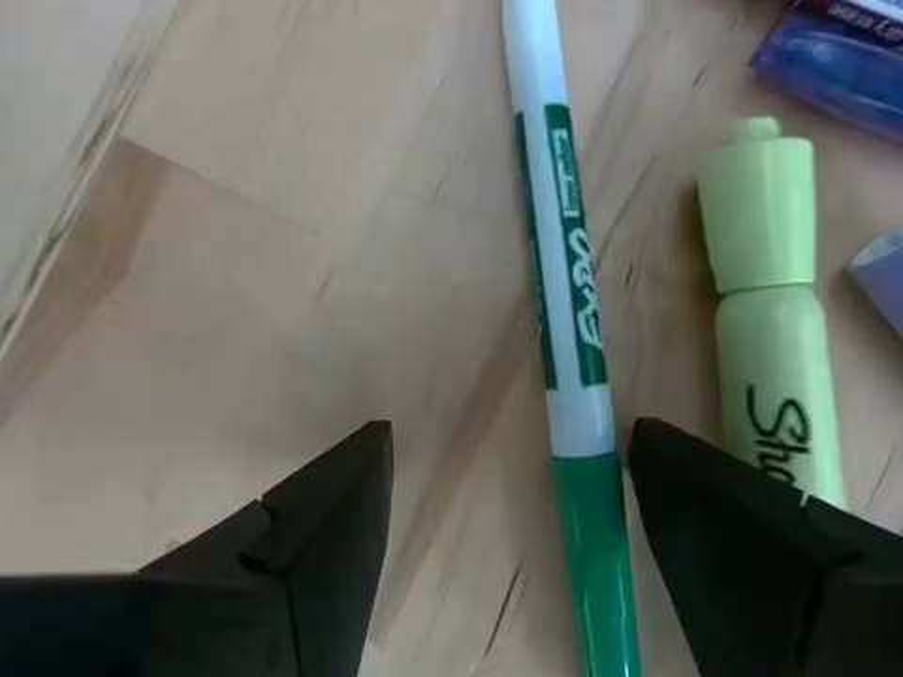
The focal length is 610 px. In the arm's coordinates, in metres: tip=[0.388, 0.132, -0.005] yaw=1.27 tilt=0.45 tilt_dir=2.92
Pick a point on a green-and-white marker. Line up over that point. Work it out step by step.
Green-and-white marker: pixel (565, 377)
Going straight down, the gripper lands at: (522, 443)
Error right in the picture: about 0.006 m
Error up in the picture: about 0.011 m
Picture right, in the arm's axes = (cos(yaw), sin(yaw)) = (cos(1.27), sin(1.27)) = (0.296, 0.955)
Picture up, in the arm's axes = (-sin(yaw), cos(yaw)) = (-0.955, 0.296)
Move = error right * picture right + error up * picture up = 0.006 * (0.296, 0.955) + 0.011 * (-0.955, 0.296) = (-0.009, 0.009) m
New position = tip + move = (0.388, 0.132) + (-0.009, 0.009) = (0.379, 0.141) m
Distance to move = sqrt((-0.009)^2 + 0.009^2) = 0.013 m
Lined up already (within 0.02 m)? 0.013 < 0.02, so yes
